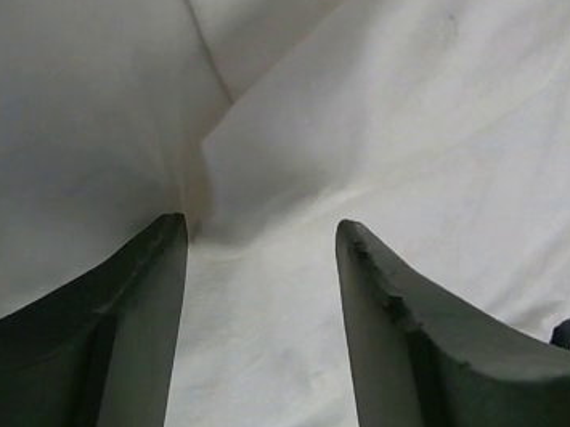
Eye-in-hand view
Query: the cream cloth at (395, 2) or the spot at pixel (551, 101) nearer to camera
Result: the cream cloth at (395, 2)
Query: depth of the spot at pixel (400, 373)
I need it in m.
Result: 0.08 m
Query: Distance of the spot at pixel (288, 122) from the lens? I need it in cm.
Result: 15 cm
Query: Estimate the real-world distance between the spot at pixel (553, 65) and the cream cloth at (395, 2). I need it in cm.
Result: 8 cm
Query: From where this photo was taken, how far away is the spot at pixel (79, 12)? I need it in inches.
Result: 5 in
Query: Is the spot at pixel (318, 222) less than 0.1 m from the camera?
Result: nope
